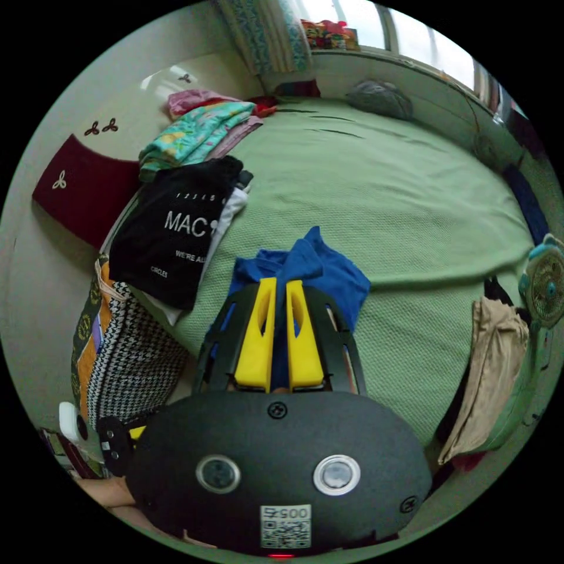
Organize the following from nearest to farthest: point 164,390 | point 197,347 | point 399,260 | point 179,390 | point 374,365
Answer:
1. point 374,365
2. point 399,260
3. point 197,347
4. point 164,390
5. point 179,390

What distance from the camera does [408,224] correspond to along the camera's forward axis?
31.3cm

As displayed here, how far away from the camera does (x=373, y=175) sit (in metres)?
0.372

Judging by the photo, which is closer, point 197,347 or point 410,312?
point 410,312

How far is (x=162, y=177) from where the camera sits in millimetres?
312

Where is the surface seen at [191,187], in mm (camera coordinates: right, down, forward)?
(-215, -228, 306)

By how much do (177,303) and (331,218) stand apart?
406 millimetres

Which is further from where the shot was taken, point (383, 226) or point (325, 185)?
point (325, 185)

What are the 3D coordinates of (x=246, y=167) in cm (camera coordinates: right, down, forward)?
(-13.1, -41.4, 47.9)

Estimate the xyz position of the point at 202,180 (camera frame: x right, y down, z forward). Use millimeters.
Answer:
(-184, -239, 299)

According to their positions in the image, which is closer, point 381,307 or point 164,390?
point 381,307

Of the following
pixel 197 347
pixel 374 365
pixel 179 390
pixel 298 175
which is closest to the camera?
pixel 374 365

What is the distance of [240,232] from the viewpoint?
37.3 centimetres

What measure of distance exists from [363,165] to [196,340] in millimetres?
676

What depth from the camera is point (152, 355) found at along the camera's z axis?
0.568 metres

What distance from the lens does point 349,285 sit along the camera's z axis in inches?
11.17

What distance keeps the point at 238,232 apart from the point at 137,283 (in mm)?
295

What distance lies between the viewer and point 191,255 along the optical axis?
31.8 cm

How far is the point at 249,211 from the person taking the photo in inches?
15.24

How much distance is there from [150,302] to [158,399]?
736 mm

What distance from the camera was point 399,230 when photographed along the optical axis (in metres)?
0.316

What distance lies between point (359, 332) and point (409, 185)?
1.472 ft

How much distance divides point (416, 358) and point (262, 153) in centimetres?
75.9
